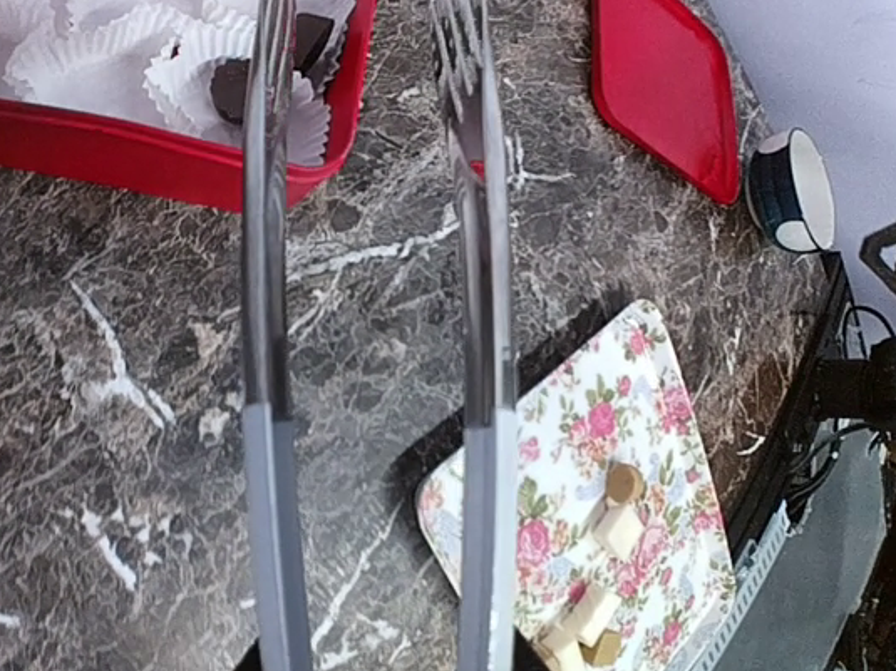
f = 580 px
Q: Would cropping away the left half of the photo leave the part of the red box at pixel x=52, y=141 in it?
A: No
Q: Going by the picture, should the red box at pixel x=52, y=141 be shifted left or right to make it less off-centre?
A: Right
